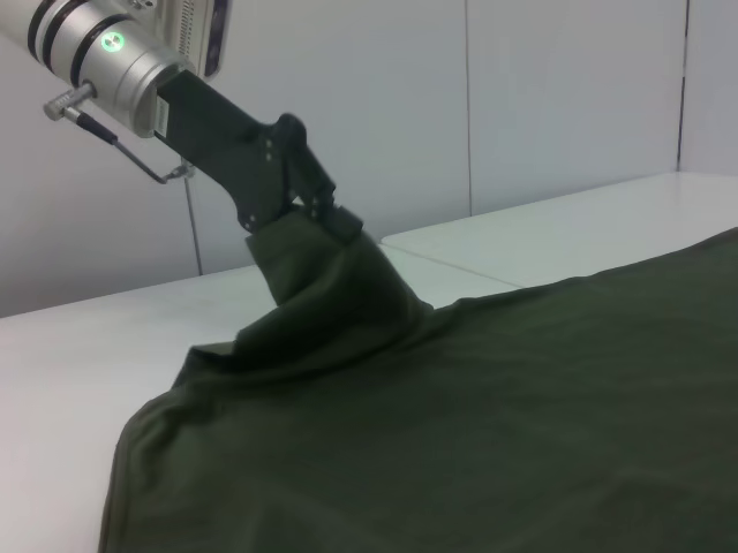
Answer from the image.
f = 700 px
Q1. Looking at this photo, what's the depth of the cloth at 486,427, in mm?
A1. 408

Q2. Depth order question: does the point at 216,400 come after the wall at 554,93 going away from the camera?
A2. No.

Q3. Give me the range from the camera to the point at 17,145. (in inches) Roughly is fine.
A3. 29

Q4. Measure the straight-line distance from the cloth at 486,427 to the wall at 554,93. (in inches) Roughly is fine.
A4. 29

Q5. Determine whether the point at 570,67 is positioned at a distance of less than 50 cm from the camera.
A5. No.

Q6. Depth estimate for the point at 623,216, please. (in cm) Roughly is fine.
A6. 92

